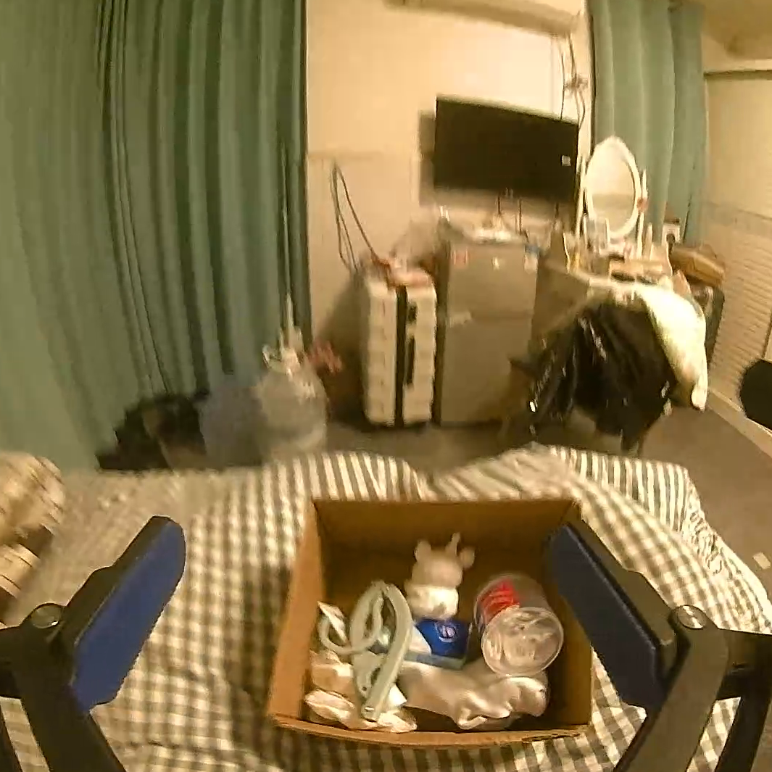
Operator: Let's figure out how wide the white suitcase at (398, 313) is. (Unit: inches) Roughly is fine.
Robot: 12 inches
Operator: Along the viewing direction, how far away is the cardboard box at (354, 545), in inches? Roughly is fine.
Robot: 16 inches
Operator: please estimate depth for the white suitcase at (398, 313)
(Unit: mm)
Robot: 1671 millimetres
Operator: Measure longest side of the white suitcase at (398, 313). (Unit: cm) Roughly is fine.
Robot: 64 centimetres
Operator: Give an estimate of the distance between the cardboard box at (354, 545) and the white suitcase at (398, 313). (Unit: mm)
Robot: 1354 millimetres
